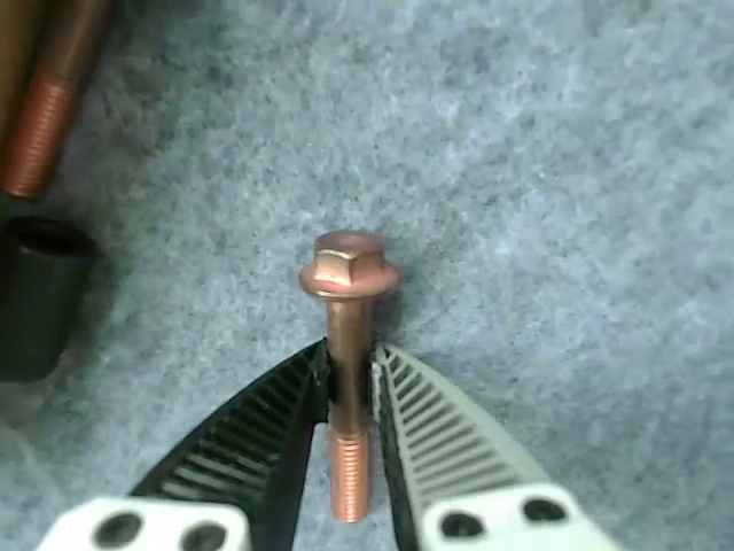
point-to-point distance the point at (255, 365)–the copper bolt at (348, 326): 3.4 cm.
farther target (the copper bolt at (348, 326), the point at (83, 350)): The point at (83, 350).
farther from lens, the point at (440, 527) or the point at (232, 342): The point at (232, 342).
the point at (255, 365) depth estimate: 12.7 cm.
distance between the point at (493, 115) and the point at (294, 162): 4.2 cm.
distance camera to the point at (294, 162): 11.1 cm.
the point at (493, 115) distance from viewpoint: 10.5 cm.
